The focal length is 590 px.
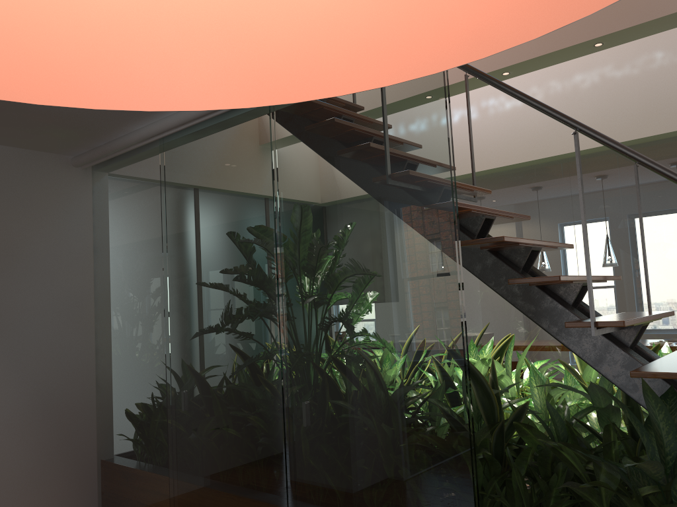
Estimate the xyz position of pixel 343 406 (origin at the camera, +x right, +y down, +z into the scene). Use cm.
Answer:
(2, 62, 239)

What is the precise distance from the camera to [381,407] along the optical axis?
2271mm

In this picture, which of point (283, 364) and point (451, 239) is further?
point (283, 364)

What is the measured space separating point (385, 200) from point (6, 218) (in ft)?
8.08

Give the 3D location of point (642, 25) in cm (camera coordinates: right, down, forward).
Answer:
(165, -124, 317)

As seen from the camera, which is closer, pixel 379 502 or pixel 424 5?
pixel 424 5

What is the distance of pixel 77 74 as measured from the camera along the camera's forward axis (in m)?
0.26

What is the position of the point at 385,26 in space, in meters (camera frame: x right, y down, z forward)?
(0.02, -0.10, 0.27)

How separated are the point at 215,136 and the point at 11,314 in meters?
1.67

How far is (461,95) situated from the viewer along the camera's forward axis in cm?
470

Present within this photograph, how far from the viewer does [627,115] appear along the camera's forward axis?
153 inches

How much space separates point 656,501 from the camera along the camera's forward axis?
1815 mm

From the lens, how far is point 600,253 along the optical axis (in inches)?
162

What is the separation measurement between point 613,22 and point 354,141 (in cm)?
187

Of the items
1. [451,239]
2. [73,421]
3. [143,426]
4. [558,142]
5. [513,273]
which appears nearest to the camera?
[451,239]

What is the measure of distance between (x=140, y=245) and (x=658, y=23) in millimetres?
3160

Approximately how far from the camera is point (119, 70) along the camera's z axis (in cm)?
26

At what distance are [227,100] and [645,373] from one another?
6.51 ft

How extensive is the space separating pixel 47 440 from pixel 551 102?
4029 mm

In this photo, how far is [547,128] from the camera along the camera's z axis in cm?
424

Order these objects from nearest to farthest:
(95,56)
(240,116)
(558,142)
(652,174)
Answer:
(95,56), (240,116), (652,174), (558,142)

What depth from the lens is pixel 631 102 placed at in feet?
12.7

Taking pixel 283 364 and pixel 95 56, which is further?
pixel 283 364
